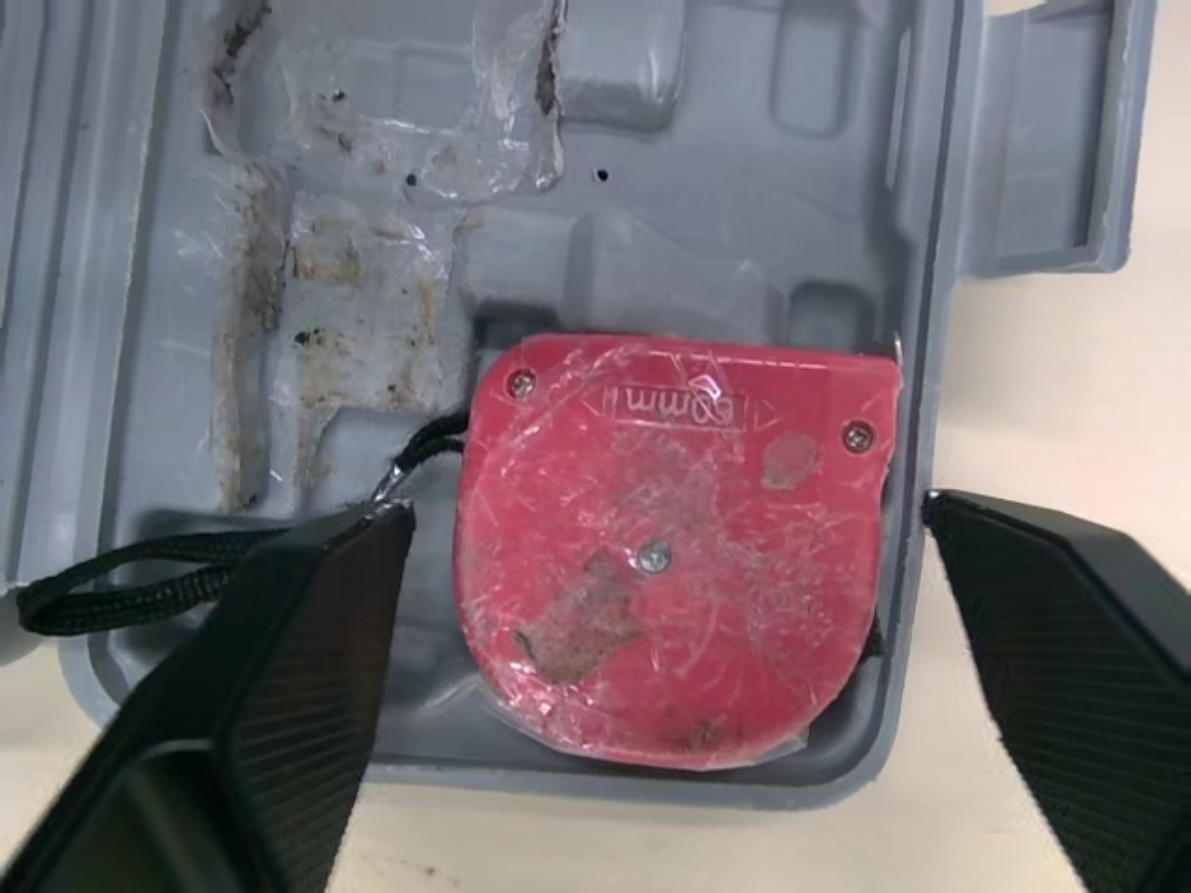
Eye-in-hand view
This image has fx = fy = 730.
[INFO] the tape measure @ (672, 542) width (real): 6.1 cm
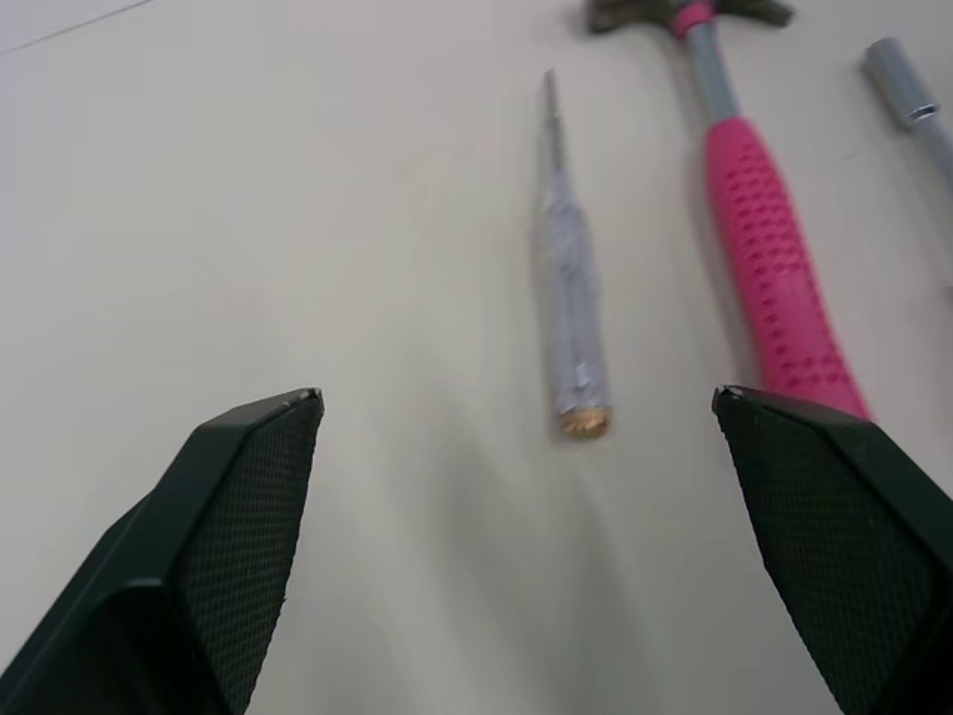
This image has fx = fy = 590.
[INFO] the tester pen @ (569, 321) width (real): 1.8 cm
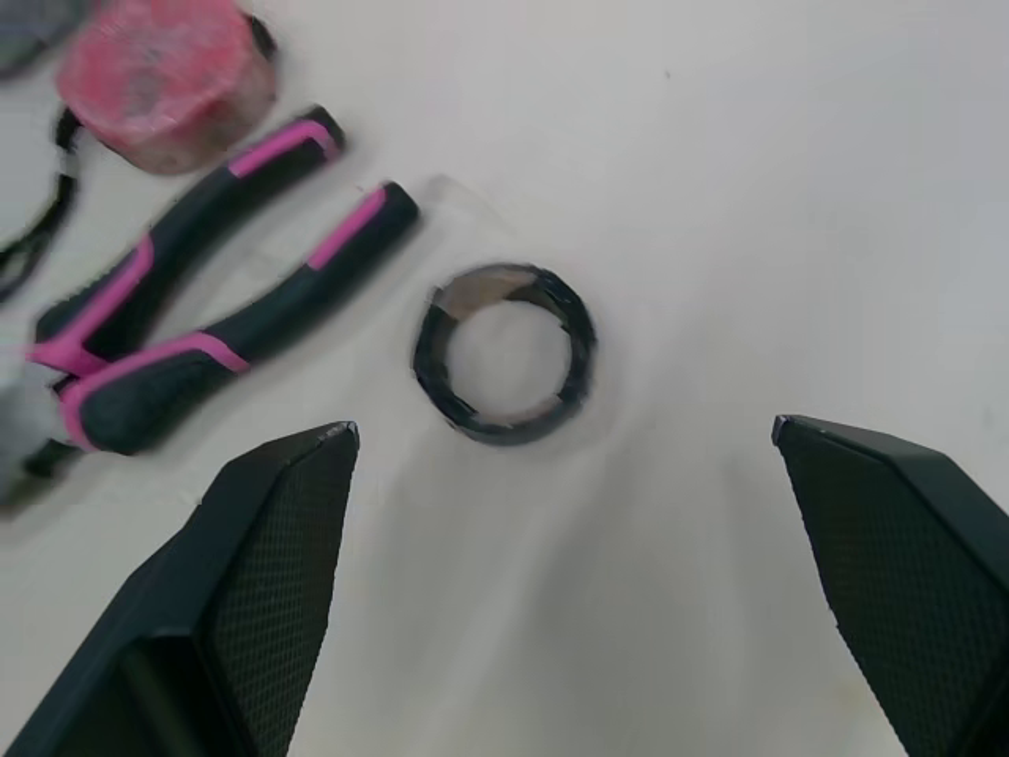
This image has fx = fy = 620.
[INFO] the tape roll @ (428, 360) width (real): 4.2 cm
